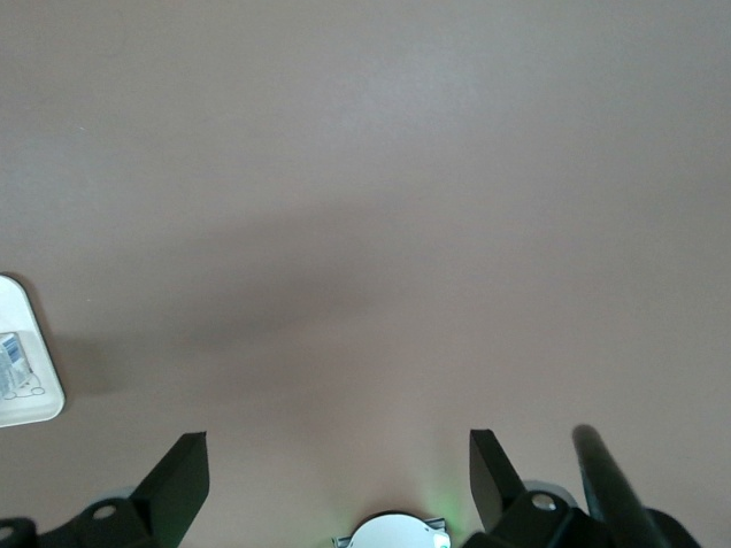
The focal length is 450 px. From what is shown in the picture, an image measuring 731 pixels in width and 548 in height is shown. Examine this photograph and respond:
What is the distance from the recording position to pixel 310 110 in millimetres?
542

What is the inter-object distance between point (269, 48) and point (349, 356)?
41.0 cm

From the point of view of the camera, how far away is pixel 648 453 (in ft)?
2.276

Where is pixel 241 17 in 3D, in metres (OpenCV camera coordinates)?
(-0.143, -0.296, 0.512)

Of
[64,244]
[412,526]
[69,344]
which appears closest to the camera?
[64,244]

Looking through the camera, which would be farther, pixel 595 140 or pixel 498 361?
pixel 498 361

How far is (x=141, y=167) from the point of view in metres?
0.556

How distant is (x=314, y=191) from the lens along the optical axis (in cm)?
56.9

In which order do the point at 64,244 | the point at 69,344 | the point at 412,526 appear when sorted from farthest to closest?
the point at 412,526
the point at 69,344
the point at 64,244

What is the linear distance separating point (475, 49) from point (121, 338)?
600mm

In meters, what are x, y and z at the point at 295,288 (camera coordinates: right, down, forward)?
(-0.094, 0.020, 0.605)

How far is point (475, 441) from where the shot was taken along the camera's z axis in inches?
5.54

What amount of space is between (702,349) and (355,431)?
20.78 inches

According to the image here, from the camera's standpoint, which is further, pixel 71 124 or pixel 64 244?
pixel 64 244

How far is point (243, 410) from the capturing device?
2.152 ft

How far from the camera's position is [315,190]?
1.866ft

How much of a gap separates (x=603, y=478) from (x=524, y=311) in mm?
530

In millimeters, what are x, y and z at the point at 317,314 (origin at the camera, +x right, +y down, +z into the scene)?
(-66, 56, 616)

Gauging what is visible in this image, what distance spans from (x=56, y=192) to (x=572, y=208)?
26.21 inches

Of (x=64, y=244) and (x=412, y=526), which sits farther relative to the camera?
(x=412, y=526)

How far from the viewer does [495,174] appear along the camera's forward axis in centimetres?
56.8

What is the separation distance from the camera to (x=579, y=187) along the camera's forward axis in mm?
575

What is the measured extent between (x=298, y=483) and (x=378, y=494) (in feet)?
0.424
